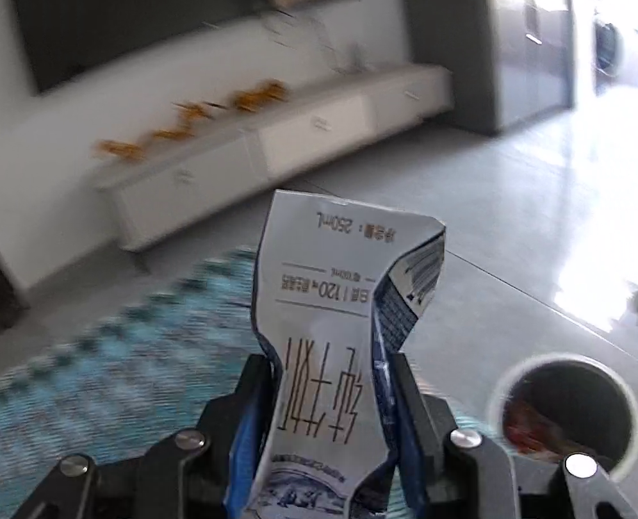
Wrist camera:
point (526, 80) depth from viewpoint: 1842 millimeters
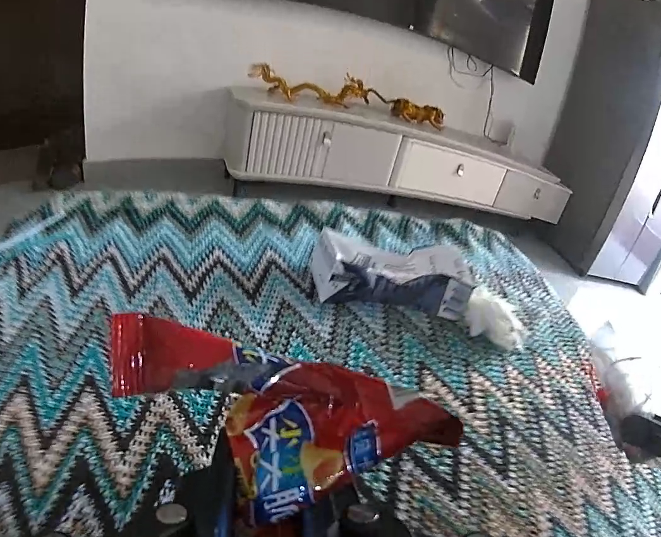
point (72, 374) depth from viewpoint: 178 millimeters
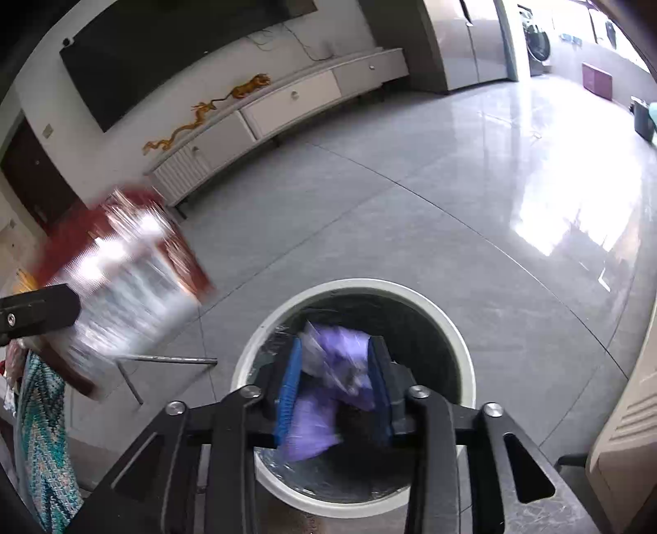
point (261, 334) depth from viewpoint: 280 millimeters
